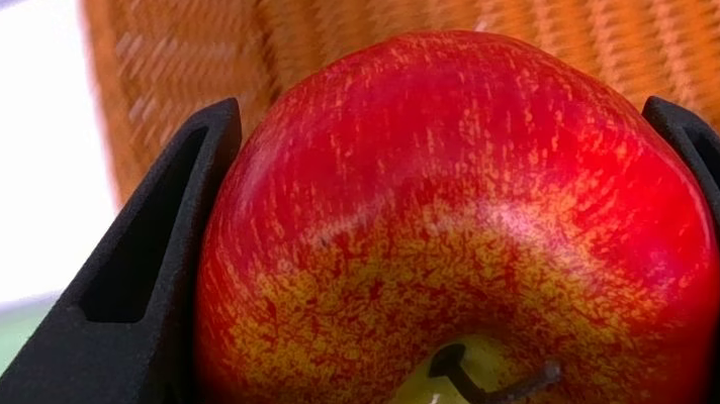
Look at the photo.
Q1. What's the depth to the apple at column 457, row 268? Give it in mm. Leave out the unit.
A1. 72

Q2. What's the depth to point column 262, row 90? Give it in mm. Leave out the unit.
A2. 298

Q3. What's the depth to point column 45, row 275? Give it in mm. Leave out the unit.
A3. 355

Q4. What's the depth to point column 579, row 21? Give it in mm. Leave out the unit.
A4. 266

